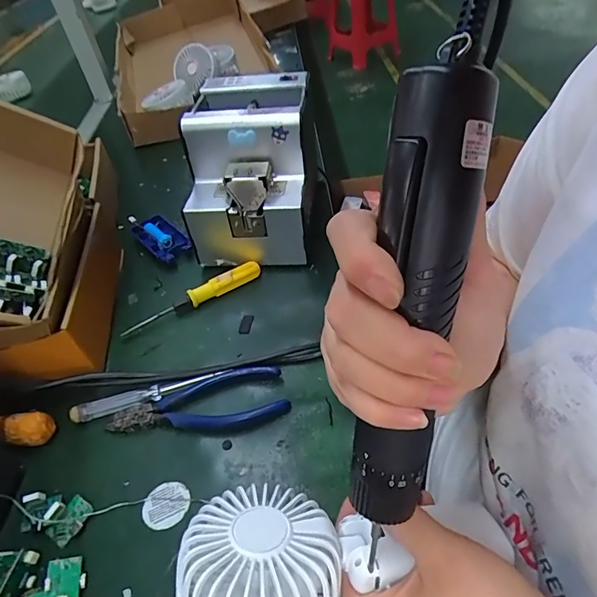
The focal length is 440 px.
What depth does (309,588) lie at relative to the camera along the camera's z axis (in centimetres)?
21.9

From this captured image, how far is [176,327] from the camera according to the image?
0.45 m

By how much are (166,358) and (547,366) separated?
317mm

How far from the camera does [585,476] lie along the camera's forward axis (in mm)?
209

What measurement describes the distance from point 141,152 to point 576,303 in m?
0.69

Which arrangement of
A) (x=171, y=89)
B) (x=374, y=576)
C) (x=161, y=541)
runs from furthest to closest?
1. (x=171, y=89)
2. (x=161, y=541)
3. (x=374, y=576)

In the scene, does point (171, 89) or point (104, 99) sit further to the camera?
point (104, 99)

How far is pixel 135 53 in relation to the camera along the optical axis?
3.584 feet

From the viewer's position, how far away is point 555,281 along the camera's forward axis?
0.24 metres

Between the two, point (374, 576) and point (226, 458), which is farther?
point (226, 458)

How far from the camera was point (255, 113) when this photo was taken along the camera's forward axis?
0.44m

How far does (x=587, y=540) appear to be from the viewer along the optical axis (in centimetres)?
20.8

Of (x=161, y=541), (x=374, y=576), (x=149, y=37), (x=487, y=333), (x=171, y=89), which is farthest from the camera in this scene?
(x=149, y=37)

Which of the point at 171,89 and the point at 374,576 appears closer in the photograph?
the point at 374,576

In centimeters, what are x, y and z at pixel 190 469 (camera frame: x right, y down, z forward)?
(-8.3, 13.3, 34.2)

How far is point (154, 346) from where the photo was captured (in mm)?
437

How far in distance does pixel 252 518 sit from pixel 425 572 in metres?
0.10

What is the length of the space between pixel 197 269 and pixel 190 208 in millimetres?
84

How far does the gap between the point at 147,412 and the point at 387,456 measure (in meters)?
0.24

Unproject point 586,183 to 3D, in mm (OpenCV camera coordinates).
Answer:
(155, -62, 238)

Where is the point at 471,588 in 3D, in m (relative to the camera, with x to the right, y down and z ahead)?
(0.081, 0.136, 0.206)

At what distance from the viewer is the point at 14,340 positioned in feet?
1.16

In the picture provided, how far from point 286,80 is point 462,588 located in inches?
19.27
